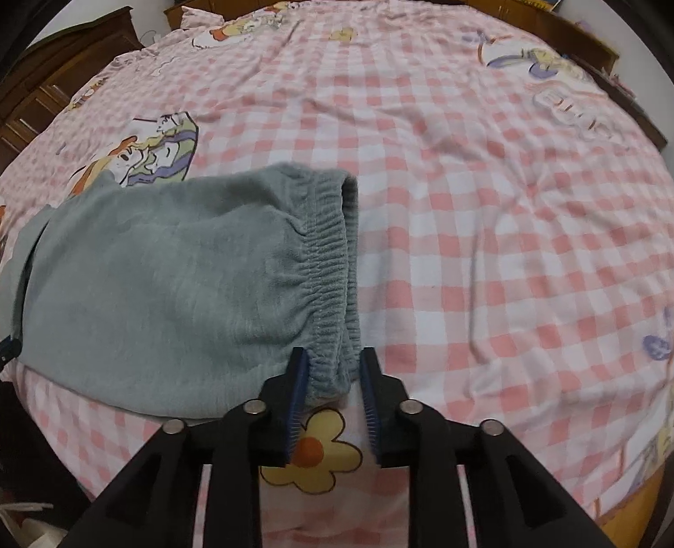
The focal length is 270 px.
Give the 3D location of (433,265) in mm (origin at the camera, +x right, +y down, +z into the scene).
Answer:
(57, -5, 154)

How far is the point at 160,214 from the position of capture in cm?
17.9

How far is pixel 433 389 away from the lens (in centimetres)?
12.5

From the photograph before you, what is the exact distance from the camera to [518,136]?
19.9cm

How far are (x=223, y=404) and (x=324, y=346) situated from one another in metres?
0.063

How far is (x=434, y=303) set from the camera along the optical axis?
14.5 cm

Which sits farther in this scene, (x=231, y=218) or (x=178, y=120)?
(x=178, y=120)

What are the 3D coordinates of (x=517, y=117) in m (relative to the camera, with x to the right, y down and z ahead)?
(0.195, -0.173, 0.209)

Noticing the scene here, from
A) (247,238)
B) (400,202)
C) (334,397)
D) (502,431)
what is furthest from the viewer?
(400,202)

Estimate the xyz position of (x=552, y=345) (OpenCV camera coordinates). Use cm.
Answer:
(13.1, 4.1, 12.2)

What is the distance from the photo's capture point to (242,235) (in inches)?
6.00

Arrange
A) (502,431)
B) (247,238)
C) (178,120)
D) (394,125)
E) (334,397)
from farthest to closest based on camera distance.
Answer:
(178,120), (394,125), (247,238), (334,397), (502,431)

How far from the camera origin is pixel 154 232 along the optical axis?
169mm

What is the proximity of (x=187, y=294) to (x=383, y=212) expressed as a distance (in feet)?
0.435

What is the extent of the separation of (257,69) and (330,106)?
0.645 feet

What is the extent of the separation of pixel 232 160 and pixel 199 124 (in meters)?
0.094

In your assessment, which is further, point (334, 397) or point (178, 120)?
point (178, 120)

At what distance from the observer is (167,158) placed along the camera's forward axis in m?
0.233

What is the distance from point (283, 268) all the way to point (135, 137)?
40.0 centimetres

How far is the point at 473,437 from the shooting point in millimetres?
64

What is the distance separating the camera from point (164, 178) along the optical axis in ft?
0.729

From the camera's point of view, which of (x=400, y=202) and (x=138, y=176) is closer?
(x=400, y=202)

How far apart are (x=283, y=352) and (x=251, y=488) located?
0.082m
